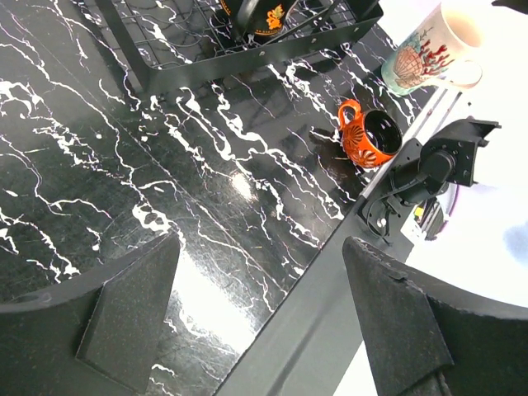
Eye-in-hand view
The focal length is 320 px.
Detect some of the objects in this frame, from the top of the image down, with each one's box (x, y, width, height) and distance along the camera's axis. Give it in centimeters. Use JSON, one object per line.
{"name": "black wire dish rack", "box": [84, 0, 299, 97], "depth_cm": 42.8}
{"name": "white coral print mug", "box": [381, 3, 102, 93], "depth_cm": 45.9}
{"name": "orange mug", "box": [338, 99, 65, 69], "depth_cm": 50.3}

